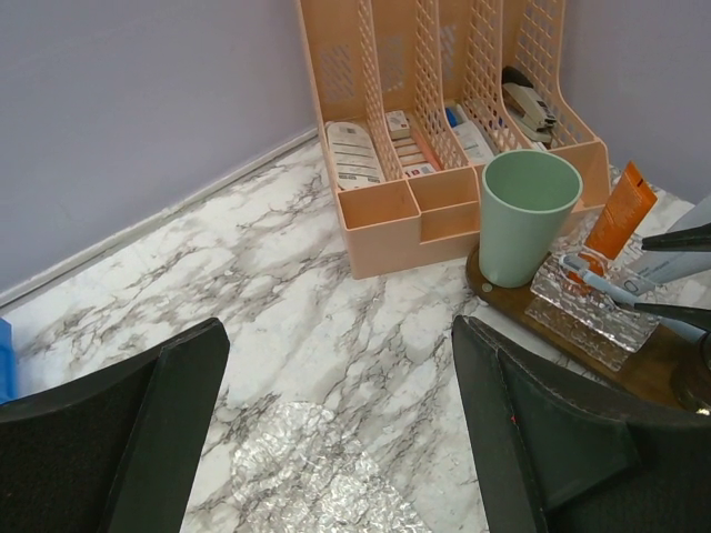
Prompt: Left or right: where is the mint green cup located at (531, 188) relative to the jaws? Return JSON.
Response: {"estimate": "right"}

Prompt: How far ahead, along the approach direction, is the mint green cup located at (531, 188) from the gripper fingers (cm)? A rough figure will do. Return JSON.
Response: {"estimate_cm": 26}

